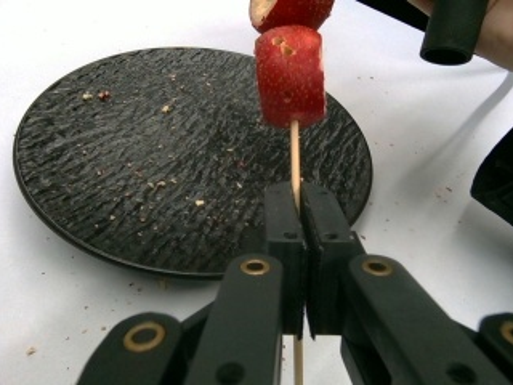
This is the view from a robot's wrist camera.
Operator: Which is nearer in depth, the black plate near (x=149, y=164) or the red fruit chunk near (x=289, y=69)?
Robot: The red fruit chunk
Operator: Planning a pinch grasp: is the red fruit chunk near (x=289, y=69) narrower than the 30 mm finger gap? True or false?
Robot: True
